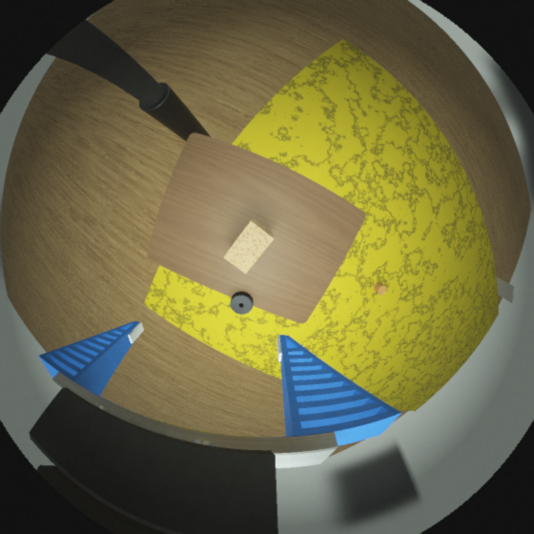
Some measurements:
Is pixel (292, 152) positioned less than 80 centimetres from the arm's fingertips?
=> Yes.
to reach pixel (277, 236) do the jaws go right?
=> Yes.
whats the distance to the gear at pixel (241, 306) from the gripper fingers
A rough figure will do. Say it as you would aloud.
=> Thirty-six centimetres.
Is the box at pixel (249, 245) within a radius of 10 centimetres around the gripper fingertips?
=> No.
How far left or right of the fingertips is pixel (282, 288)? A rough figure will do. Say it as you would aloud.
=> Eight centimetres right.
How much does the wrist need to advance for the fingertips to be even with pixel (277, 236)? A rough figure will do. Say it as you would aloud.
=> Thirty-four centimetres.
What's the approach-axis offset to pixel (282, 288) from the fingertips? A rough figure will do. Say it as you would aloud.
=> Thirty-four centimetres.
